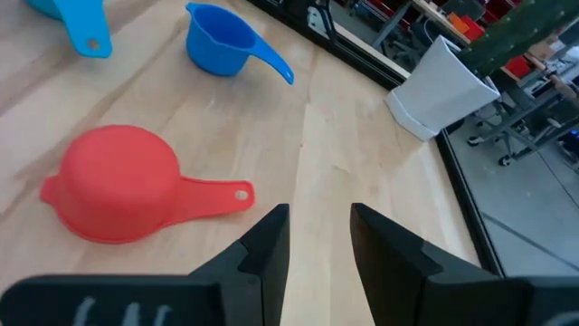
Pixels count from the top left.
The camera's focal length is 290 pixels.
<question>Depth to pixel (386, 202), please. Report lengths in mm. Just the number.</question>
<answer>371</answer>
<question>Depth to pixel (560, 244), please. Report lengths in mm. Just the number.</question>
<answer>2802</answer>
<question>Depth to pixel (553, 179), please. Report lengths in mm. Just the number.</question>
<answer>4033</answer>
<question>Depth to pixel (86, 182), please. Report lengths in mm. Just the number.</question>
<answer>158</answer>
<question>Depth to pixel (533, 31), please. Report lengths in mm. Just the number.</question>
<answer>409</answer>
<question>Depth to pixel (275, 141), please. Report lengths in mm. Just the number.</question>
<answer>331</answer>
